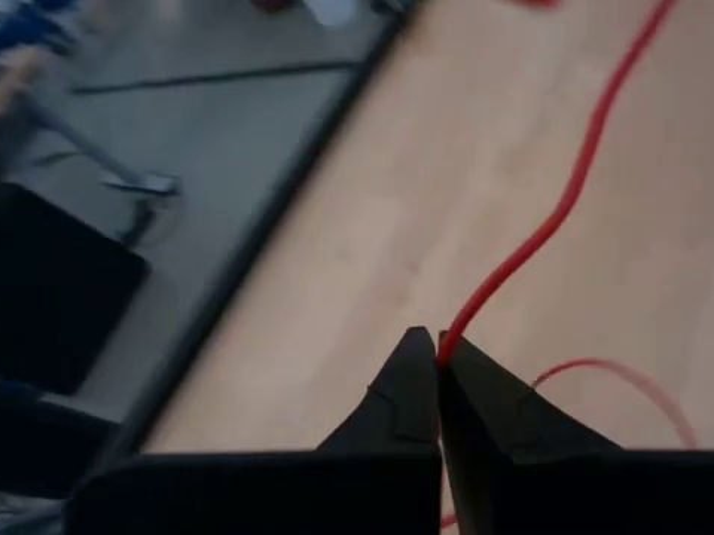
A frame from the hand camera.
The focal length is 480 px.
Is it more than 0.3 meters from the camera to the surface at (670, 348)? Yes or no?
no
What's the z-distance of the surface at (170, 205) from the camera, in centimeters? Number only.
234.1
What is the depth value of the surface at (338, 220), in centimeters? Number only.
42.5
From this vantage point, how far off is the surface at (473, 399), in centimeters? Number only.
7.3
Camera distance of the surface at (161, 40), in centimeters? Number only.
379.9
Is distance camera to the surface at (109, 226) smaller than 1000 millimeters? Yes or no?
no
